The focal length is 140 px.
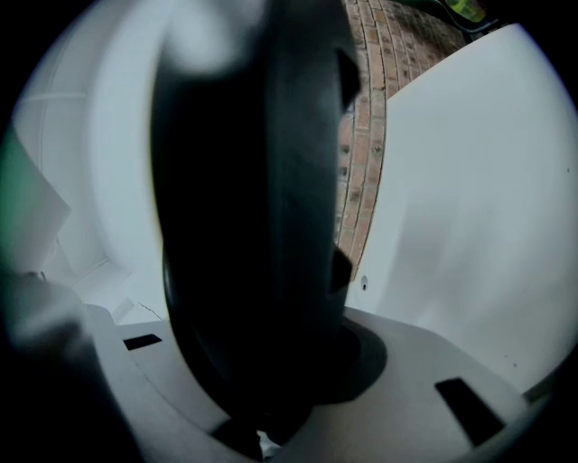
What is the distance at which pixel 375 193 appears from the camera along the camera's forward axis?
22.93 inches

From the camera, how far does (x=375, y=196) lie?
59.0 centimetres

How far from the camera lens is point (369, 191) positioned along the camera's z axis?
0.586m

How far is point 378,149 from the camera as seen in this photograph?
497 mm

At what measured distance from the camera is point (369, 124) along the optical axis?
459 millimetres

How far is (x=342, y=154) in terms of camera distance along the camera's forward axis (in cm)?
54.4
